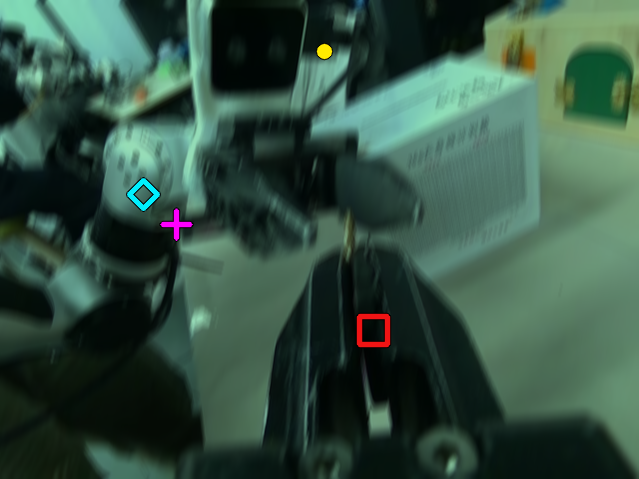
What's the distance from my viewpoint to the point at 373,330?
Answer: In camera coordinates, the point at 373,330 has a depth of 70 mm.
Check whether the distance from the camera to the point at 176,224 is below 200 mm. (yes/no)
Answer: No.
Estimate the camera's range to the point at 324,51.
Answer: The z-distance from the camera to the point at 324,51 is 183 mm.
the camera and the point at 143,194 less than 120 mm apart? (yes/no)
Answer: No.
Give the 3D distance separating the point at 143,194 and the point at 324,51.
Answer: The 3D distance between the point at 143,194 and the point at 324,51 comes to 158 mm.
